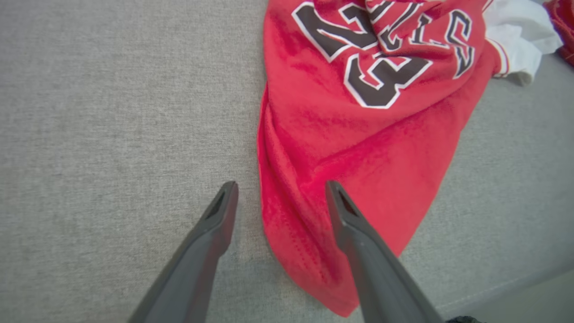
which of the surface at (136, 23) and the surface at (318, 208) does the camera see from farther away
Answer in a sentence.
From the camera's viewpoint, the farther of the surface at (136, 23) and the surface at (318, 208) is the surface at (136, 23).
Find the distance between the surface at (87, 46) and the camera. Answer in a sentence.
In camera coordinates, the surface at (87, 46) has a depth of 13 centimeters.
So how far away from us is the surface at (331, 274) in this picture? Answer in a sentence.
The surface at (331, 274) has a depth from the camera of 12 centimeters.
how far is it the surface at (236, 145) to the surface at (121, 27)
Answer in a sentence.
Going straight from the surface at (236, 145) to the surface at (121, 27) covers 12 centimeters.
